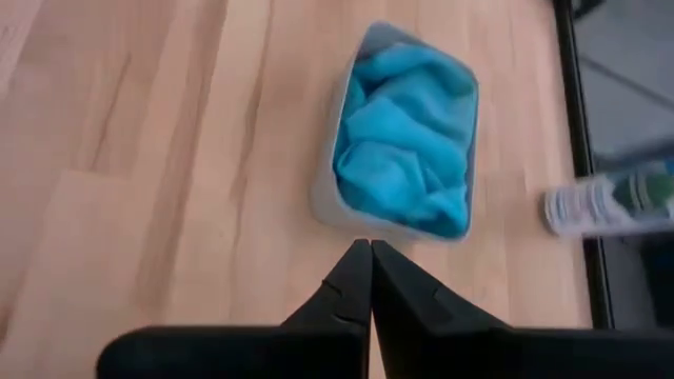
Depth ordering question: the point at (499,228) in front of the point at (513,79) relative to the camera?
(a) Yes
(b) No
a
Depth ordering question: the point at (441,166) in front of the point at (533,94) relative to the camera?
(a) Yes
(b) No
a
Depth ordering question: the point at (331,155) in front of the point at (480,278) relative to the camera?
(a) Yes
(b) No
a
Tell me if the point at (7,296) is nearer to the camera than 10 cm.
(a) Yes
(b) No
b
Can you estimate how far the point at (533,94) is from the point at (7,296)?
(a) 64.4 cm
(b) 91.8 cm
a
